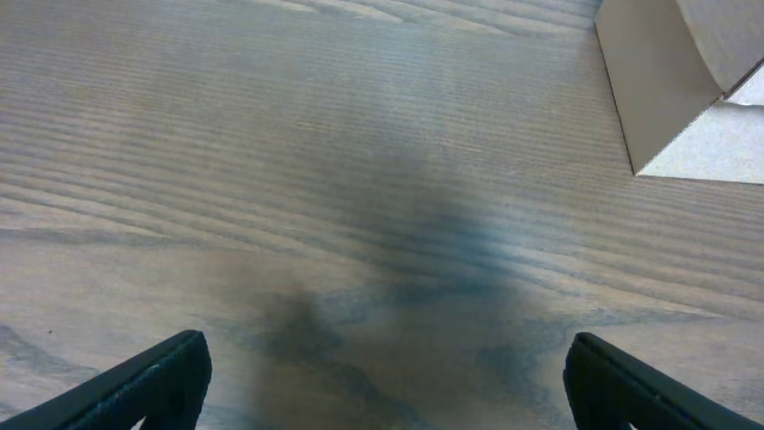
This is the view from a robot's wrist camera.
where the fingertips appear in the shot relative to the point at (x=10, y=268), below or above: below
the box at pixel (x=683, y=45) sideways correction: right: 140 mm
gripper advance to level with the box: 127 mm
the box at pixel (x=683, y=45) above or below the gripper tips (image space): above
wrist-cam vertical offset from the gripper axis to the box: up: 64 mm
